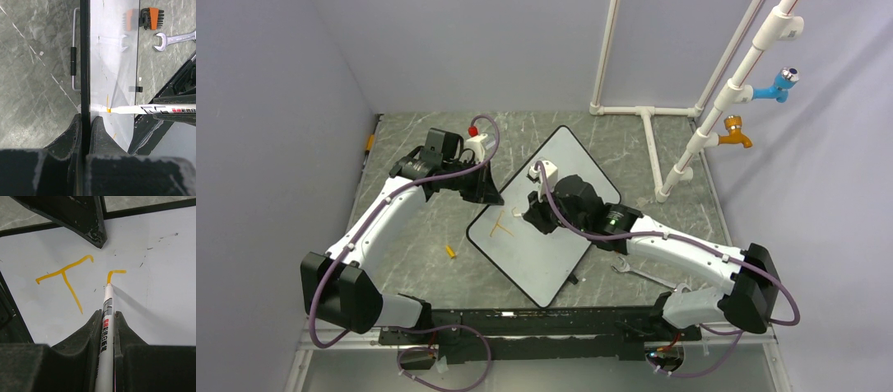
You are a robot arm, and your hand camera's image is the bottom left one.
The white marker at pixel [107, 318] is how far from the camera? roughly 13.1 cm
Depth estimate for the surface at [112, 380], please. roughly 8.2 cm
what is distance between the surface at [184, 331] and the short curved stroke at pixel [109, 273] roughly 11.4 cm
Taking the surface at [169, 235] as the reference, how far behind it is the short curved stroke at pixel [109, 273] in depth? roughly 2.8 cm
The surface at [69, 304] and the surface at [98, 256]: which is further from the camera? the surface at [69, 304]
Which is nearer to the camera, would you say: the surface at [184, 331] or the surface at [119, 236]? the surface at [119, 236]
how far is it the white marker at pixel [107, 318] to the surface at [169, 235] roughly 9.4 cm
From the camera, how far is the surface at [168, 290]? roughly 17.9 cm
